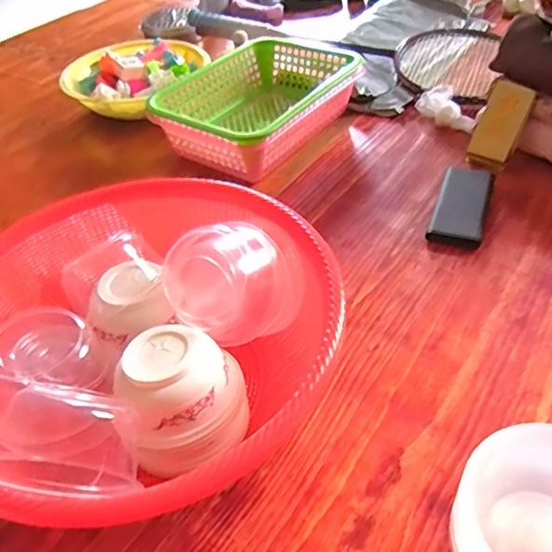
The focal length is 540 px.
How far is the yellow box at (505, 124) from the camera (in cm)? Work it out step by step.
Edges: (516, 83), (483, 166)
True size ~ 12.3 cm
Size in the image = sqrt((516 - 483)**2 + (166 - 83)**2) = 89 px
Depth = focal length * true size / size in the image = 540 * 12.3 / 89 = 74.6 cm
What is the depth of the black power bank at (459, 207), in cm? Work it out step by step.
Edges: (468, 167), (452, 245)
True size ~ 10.2 cm
Size in the image = sqrt((468 - 452)**2 + (245 - 167)**2) = 80 px
Depth = focal length * true size / size in the image = 540 * 10.2 / 80 = 68.8 cm
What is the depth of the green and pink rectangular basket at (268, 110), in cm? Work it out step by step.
Edges: (184, 157), (326, 44)
True size ~ 27.8 cm
Size in the image = sqrt((326 - 184)**2 + (157 - 44)**2) = 181 px
Depth = focal length * true size / size in the image = 540 * 27.8 / 181 = 82.9 cm
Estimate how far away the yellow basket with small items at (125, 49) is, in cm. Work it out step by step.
Edges: (61, 90), (210, 57)
True size ~ 27.0 cm
Size in the image = sqrt((210 - 61)**2 + (90 - 57)**2) = 153 px
Depth = focal length * true size / size in the image = 540 * 27.0 / 153 = 95.3 cm
